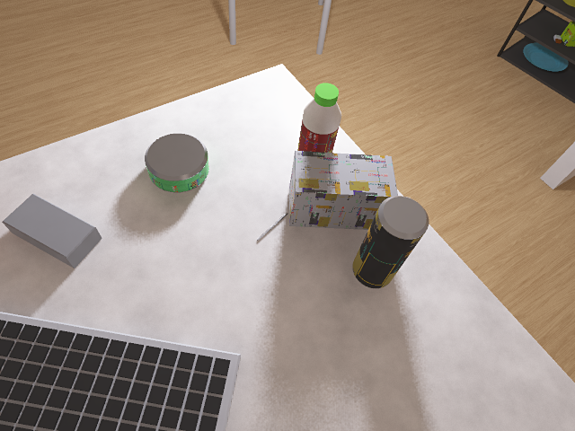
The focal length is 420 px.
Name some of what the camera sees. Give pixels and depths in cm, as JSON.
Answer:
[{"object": "can", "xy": [177, 162], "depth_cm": 57.0}, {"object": "box", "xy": [339, 189], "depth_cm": 51.4}, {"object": "block", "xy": [53, 230], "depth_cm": 50.6}]

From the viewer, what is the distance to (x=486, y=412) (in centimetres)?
46.4

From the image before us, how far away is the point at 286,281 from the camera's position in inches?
20.79

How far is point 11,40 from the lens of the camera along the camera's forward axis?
5.704 ft

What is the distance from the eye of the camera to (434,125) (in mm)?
1678

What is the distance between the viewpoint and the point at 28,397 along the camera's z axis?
42.2 cm

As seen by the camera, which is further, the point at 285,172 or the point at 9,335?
the point at 285,172

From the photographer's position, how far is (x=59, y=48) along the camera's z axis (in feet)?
5.708

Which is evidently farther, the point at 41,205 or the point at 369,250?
the point at 41,205

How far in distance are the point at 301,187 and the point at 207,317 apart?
190mm

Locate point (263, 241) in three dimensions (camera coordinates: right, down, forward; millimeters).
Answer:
(-31, 34, 557)

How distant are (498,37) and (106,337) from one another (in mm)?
2231

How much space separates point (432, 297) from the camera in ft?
1.748

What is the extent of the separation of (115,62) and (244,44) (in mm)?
544

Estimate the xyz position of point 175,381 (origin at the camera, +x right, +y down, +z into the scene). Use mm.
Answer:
(-116, 172, 439)

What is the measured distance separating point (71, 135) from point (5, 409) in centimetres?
128.1

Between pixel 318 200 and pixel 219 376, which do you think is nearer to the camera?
pixel 219 376

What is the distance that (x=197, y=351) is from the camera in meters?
0.460
